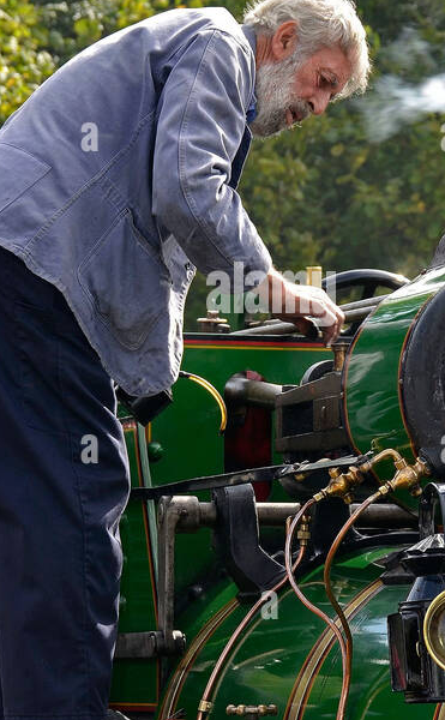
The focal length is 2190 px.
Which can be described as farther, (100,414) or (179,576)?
(179,576)

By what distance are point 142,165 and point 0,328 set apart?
377mm

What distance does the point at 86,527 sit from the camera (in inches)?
147

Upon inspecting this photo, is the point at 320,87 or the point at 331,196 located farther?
the point at 331,196

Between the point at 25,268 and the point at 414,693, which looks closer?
the point at 414,693

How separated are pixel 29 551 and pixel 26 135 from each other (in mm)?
736

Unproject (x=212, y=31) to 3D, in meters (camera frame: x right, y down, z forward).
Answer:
(-0.02, -0.57, 3.79)

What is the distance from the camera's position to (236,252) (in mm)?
3629

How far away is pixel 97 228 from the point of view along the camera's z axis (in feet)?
12.4

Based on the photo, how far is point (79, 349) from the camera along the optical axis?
12.4 feet

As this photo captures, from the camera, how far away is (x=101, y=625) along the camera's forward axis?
3732mm

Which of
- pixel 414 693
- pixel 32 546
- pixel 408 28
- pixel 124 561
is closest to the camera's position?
pixel 414 693

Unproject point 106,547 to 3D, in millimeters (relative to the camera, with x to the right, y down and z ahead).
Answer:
(-199, 321, 3751)

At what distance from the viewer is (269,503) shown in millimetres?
4551

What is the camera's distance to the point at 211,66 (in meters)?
3.75

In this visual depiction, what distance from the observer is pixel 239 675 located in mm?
4144

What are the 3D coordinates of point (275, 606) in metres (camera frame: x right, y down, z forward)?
(0.10, 0.47, 4.17)

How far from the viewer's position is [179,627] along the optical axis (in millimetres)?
4627

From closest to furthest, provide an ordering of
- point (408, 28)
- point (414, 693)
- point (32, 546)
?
point (414, 693) < point (32, 546) < point (408, 28)

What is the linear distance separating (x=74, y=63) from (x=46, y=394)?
598 mm

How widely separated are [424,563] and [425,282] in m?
0.80

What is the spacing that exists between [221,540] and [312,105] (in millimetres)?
867

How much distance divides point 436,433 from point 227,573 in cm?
125
